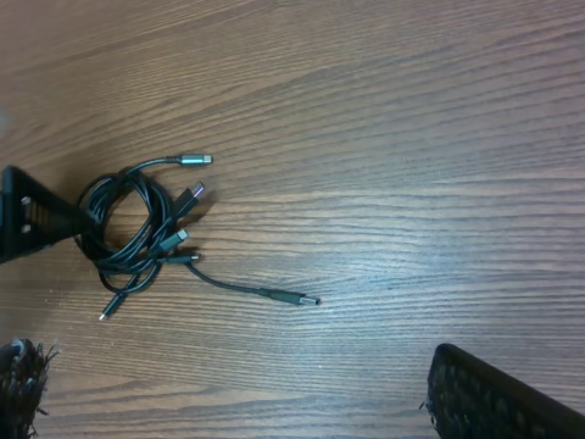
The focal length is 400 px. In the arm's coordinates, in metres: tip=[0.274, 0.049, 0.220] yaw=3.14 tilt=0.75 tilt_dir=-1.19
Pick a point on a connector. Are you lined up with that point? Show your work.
Connector: pixel (189, 159)
Spot straight below the gripper: (341, 335)
Error right in the picture ≈ -0.134 m
Error up in the picture ≈ 0.163 m
Picture right, in the arm's axes = (cos(yaw), sin(yaw)) = (cos(3.14), sin(3.14)) = (-1.000, 0.002)
Picture up, in the arm's axes = (-sin(yaw), cos(yaw)) = (-0.002, -1.000)
Move = error right · picture right + error up · picture up = -0.134 · (-1.000, 0.002) + 0.163 · (-0.002, -1.000) = (0.134, -0.163) m
Target = tip + move = (0.274, 0.049) + (0.134, -0.163) = (0.408, -0.114) m
Distance to move = √(0.134² + (-0.163)²) = 0.211 m
Lined up (within 0.02 m)? 0.211 ≥ 0.02, so no
